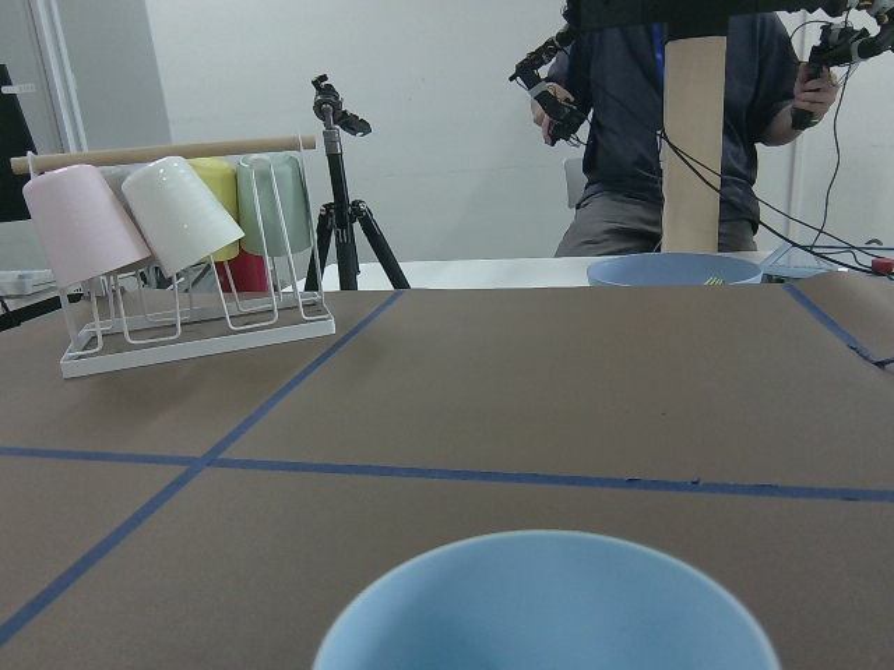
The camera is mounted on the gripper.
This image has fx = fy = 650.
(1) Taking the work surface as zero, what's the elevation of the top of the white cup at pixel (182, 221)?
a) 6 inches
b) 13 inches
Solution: a
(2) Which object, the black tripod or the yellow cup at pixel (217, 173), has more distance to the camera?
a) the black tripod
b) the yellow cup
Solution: a
